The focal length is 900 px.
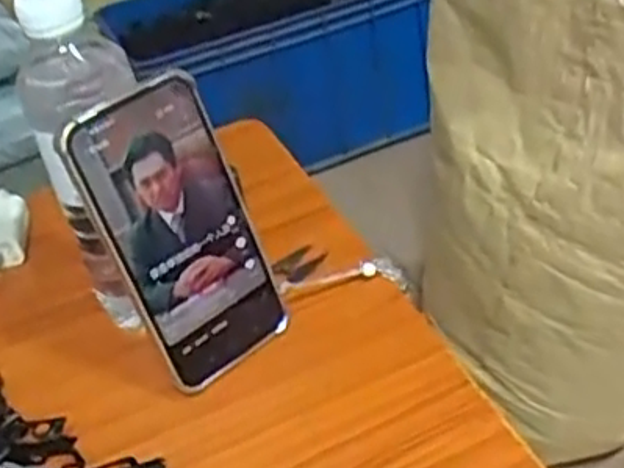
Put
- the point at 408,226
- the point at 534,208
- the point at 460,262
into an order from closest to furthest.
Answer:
the point at 534,208, the point at 460,262, the point at 408,226

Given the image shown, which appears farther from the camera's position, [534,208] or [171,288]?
[534,208]

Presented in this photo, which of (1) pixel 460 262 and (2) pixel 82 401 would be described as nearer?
(2) pixel 82 401

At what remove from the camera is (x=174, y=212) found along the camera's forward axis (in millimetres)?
483

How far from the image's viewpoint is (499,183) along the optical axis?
0.893 metres

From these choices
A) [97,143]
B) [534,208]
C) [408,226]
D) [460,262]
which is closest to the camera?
[97,143]

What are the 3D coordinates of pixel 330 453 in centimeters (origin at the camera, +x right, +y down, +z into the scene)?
(1.0, 11.6, 47.6)

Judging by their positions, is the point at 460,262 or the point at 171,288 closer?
the point at 171,288

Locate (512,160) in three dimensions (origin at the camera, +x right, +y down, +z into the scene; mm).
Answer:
(198, -73, 882)

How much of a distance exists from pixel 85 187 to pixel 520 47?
1.652ft

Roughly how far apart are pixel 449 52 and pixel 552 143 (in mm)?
147

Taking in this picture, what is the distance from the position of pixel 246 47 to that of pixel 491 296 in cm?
78.9

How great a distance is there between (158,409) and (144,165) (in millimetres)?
138

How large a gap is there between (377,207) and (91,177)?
1.284 m

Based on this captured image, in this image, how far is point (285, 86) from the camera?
5.418 ft

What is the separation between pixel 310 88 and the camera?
1662 mm

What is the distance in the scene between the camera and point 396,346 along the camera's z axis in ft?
1.693

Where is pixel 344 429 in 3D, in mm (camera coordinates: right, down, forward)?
(18, 106, 486)

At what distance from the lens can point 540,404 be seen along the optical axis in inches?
37.77

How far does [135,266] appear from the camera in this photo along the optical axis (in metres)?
0.476

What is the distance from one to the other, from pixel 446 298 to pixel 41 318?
1.781ft

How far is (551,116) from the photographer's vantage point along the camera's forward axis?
84.0cm

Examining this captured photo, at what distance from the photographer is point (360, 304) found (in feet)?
1.771
